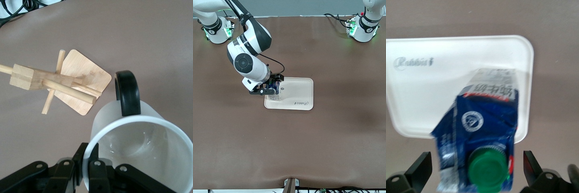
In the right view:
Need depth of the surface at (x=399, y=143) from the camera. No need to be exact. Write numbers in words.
sixteen inches

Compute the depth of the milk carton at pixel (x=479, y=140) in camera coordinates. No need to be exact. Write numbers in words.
five inches

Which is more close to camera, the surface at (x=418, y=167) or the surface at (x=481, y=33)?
the surface at (x=418, y=167)

